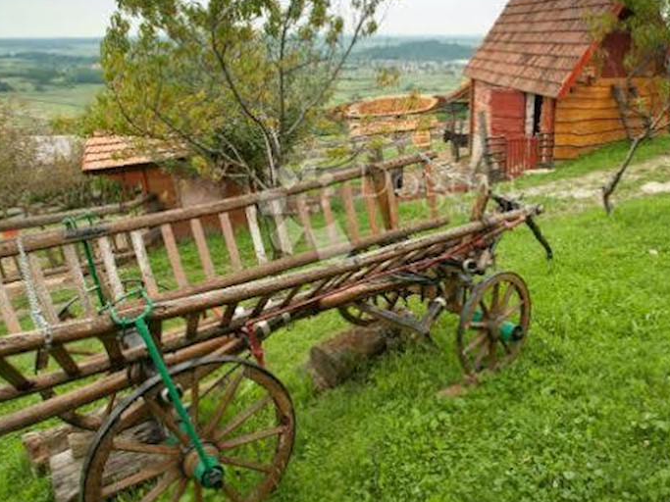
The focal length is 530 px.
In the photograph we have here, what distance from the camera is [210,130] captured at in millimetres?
9062

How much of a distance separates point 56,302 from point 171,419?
928 cm

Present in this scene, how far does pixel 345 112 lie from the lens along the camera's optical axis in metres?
11.8

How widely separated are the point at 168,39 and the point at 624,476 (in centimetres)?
723

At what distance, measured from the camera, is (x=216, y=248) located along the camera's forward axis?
45.5ft

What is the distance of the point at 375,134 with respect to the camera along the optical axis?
964 centimetres

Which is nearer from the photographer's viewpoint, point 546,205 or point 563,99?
point 546,205

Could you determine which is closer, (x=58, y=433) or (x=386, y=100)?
(x=58, y=433)

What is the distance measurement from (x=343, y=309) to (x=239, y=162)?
5.28 metres

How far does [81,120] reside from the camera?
37.3ft

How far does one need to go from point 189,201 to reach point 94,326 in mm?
12727

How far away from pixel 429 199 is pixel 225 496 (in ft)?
11.9

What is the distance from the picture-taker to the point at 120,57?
24.2 feet

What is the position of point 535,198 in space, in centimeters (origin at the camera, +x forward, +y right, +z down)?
(1260, 497, -130)

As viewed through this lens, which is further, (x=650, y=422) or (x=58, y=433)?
(x=58, y=433)

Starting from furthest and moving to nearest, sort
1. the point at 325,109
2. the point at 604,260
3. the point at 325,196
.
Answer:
the point at 325,109, the point at 604,260, the point at 325,196

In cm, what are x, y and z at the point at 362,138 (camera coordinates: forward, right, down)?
(955, 53, -205)

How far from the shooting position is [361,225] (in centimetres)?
1255

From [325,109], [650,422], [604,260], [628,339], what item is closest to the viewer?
[650,422]

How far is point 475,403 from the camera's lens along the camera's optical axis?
4.22 m

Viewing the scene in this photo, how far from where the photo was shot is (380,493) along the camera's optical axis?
11.8 feet

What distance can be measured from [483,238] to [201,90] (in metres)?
6.04

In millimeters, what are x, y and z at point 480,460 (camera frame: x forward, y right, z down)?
(3594, 989, 1398)
